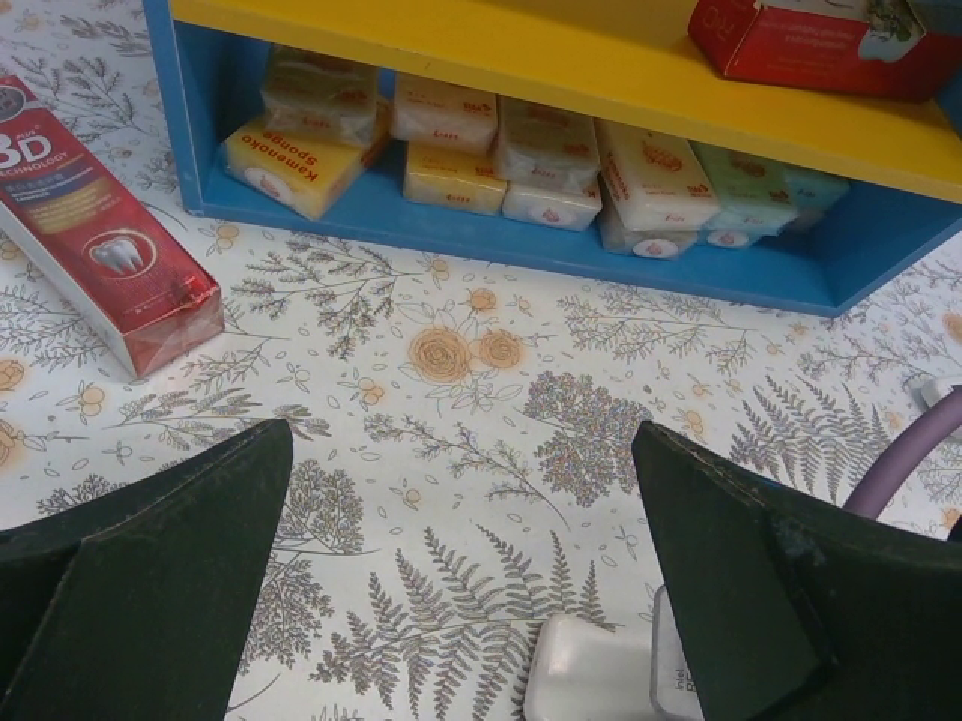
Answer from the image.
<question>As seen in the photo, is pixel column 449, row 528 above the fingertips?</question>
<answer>no</answer>
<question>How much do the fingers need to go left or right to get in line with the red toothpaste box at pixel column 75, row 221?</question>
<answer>left: 8.1 inches</answer>
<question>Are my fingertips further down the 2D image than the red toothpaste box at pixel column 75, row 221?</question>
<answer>yes</answer>
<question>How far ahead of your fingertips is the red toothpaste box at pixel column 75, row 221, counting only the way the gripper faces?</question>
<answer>approximately 6.7 inches</answer>
